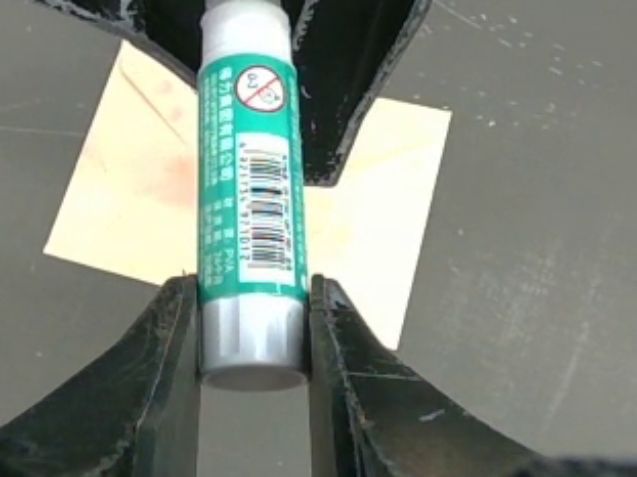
In three-dimensional space, how far apart are the surface at (156, 363) and the surface at (474, 150)? [centimetres] -> 29.0
How much further from the camera does the surface at (535, 111) appear to be than the surface at (304, 9)? [centimetres] -> 20.4
What's the z-distance of the surface at (418, 44) from the camera? [centimetres] -> 38.6
Determine whether the surface at (48, 136) or the surface at (156, 363) is closer to the camera. -> surface at (156, 363)
